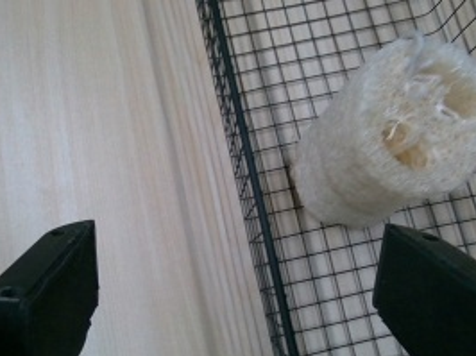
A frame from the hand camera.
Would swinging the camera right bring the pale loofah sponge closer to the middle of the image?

Yes.

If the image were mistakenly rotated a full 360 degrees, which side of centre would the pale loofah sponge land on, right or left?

Right.

